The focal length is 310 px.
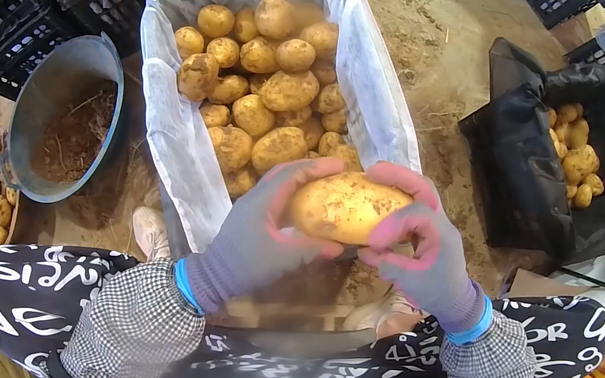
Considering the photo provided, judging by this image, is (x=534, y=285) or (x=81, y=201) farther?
(x=81, y=201)

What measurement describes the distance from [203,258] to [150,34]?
0.39 meters

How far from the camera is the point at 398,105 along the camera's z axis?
0.42 m

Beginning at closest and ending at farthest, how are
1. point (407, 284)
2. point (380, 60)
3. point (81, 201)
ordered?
point (407, 284), point (380, 60), point (81, 201)

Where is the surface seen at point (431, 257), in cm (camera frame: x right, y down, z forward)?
(10.5, 5.5, 23.3)

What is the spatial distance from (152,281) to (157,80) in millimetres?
305

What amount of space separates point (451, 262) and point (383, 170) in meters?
0.10

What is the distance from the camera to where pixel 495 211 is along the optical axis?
2.124 feet

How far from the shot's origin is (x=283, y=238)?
0.815 feet

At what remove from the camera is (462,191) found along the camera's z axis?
0.70 meters

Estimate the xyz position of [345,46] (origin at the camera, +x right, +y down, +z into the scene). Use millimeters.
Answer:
(66, -224, 448)

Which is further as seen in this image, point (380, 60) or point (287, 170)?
point (380, 60)

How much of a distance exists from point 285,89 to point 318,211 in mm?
339

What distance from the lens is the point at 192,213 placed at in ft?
1.34

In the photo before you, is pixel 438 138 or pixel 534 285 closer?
pixel 534 285

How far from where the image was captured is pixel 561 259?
1.414 feet

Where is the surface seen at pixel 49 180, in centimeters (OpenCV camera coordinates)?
(-63.5, -3.9, 58.8)

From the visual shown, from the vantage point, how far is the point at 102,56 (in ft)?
1.98

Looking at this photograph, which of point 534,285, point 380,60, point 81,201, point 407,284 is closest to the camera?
point 407,284

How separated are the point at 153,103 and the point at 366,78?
30.6 centimetres

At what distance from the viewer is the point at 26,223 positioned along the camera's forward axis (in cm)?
67.0

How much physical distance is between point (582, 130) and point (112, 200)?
132.4cm

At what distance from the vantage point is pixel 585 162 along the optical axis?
0.55 metres
